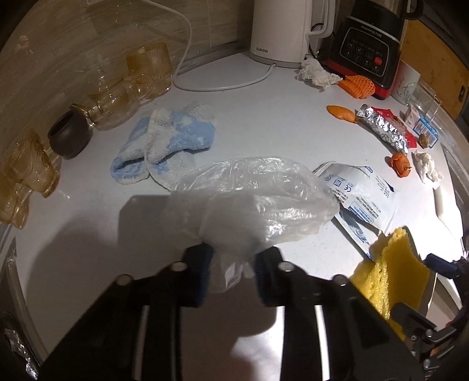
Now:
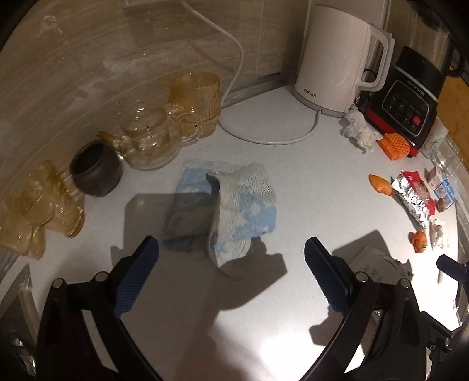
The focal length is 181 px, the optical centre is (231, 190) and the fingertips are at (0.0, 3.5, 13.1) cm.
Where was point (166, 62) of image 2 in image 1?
[124, 42]
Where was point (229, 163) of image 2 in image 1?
[178, 108]
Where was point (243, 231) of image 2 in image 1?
[176, 141]
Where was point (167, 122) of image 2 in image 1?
[124, 85]
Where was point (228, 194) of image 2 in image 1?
[161, 112]
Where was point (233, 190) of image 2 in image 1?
[165, 110]
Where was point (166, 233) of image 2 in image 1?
[116, 160]
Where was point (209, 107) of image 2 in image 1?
[159, 67]
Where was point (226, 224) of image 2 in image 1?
[159, 137]
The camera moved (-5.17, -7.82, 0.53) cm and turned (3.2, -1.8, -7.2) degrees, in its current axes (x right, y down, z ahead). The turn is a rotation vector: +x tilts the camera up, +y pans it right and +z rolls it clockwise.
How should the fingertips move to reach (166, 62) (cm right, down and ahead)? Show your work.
Same point in image 1: (124, 42)
Lens distortion: too large to triangulate
Depth by eye: about 19.8 cm
Right of the camera: about -9.3 cm
Down from the camera: about -18.3 cm
Offset = (right, down, depth) - fingertips = (-9.3, -18.3, 19.8) - (0.0, 3.5, 13.1) = (-9.3, -21.8, 6.7) cm
Would closing now pinch that exact spot? no
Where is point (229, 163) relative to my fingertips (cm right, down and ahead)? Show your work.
Same point in image 1: (178, 108)
Lens distortion: too large to triangulate
Depth by eye: about 24.0 cm
Right of the camera = (x - centre x) * depth / focal length = (229 - 231) * 24.0 / 181 = -0.3 cm
Down from the camera = (y - centre y) * depth / focal length = (163 - 190) * 24.0 / 181 = -3.6 cm
Offset = (right, down, depth) - fingertips = (-0.3, -3.6, 24.0) - (0.0, 3.5, 13.1) = (-0.3, -7.1, 10.9) cm
Would closing now pinch that exact spot? no
